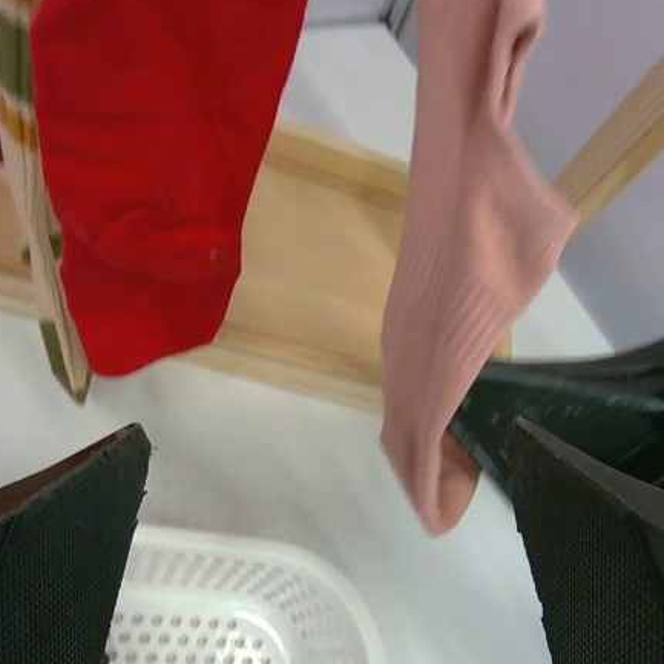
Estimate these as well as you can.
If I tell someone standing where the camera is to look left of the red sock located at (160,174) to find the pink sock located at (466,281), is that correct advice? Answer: no
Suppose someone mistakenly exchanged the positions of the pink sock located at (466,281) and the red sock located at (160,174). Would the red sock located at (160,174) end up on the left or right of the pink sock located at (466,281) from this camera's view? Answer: right
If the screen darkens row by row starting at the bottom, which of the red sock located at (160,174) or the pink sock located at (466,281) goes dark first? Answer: the pink sock
